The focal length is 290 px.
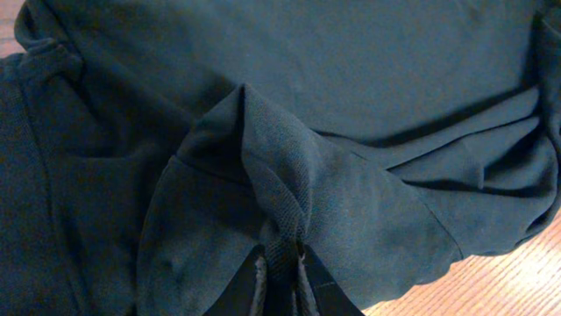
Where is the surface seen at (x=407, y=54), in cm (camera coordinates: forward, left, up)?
(26.2, -11.5, 9.6)

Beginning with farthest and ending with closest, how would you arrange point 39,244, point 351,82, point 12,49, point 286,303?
point 351,82 → point 12,49 → point 39,244 → point 286,303

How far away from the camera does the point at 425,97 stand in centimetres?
25.6

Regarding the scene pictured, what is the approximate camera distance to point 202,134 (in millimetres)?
171

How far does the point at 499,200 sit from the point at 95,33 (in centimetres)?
32.2

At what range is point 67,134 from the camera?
15.7cm

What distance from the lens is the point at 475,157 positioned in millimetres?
242

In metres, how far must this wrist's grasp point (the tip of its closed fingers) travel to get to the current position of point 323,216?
0.086

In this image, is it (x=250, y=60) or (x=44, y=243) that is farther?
(x=250, y=60)

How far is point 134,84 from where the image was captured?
0.583ft

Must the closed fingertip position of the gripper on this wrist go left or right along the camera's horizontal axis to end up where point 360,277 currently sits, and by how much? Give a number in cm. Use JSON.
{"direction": "right", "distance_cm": 5.2}

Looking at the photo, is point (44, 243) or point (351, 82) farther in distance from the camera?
point (351, 82)

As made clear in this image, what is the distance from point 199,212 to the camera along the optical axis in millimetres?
168

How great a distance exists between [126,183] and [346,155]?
0.142 m

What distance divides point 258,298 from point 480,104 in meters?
0.298

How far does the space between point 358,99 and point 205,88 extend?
0.121m

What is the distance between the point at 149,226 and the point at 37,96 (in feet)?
0.307

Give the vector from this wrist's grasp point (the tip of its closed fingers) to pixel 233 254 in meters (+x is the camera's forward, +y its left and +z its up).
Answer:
(0.070, 0.028, -0.022)

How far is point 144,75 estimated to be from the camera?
18.3 centimetres

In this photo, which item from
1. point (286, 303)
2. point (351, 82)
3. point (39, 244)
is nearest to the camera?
point (286, 303)

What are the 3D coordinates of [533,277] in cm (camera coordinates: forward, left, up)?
(23.6, -20.9, -10.0)

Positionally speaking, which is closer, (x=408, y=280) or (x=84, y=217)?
(x=84, y=217)

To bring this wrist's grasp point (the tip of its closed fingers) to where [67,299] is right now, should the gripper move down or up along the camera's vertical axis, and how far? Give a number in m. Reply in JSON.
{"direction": "down", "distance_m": 0.037}

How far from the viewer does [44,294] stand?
140 mm

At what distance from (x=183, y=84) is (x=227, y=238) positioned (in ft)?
0.341

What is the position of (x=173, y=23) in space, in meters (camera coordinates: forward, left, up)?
(0.198, 0.077, 0.094)

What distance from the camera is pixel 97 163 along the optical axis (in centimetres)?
15.9
